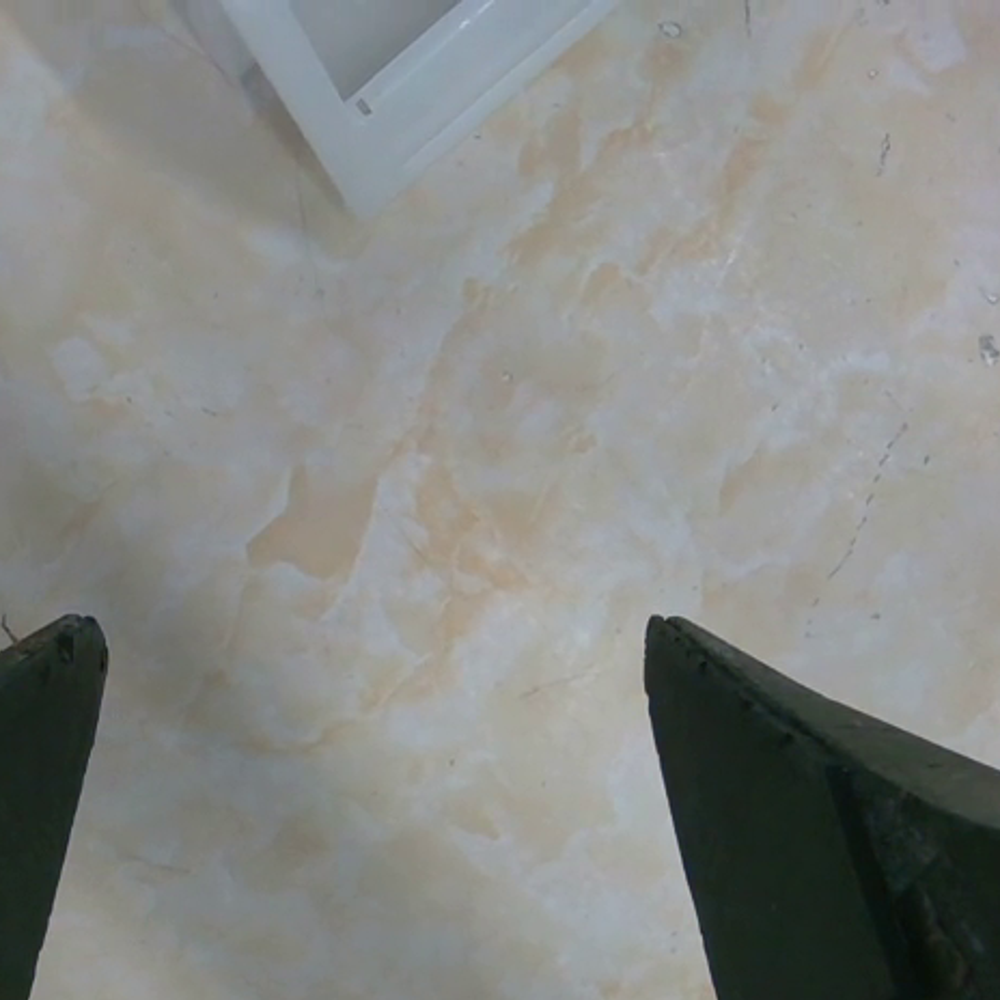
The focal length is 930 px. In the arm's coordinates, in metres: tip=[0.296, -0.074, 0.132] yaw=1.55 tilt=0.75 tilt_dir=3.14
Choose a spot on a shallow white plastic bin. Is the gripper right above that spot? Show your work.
Shallow white plastic bin: at (391, 70)
Spot straight below the gripper: (378, 535)
Offset right in the picture ~ 0.004 m
Offset up in the picture ~ 0.112 m
Picture right, in the arm's axes = (cos(yaw), sin(yaw)) = (cos(1.55), sin(1.55)) = (0.021, 1.000)
Picture up, in the arm's axes = (-sin(yaw), cos(yaw)) = (-1.000, 0.021)
Move = offset right * picture right + offset up * picture up = 0.004 * (0.021, 1.000) + 0.112 * (-1.000, 0.021) = (-0.112, 0.006) m
Goal = tip + move = (0.296, -0.074) + (-0.112, 0.006) = (0.184, -0.068) m
Length of the move = sqrt((-0.112)**2 + 0.006**2) = 0.112 m
Lined up (within 0.02 m)? 0.112 >= 0.02, so no
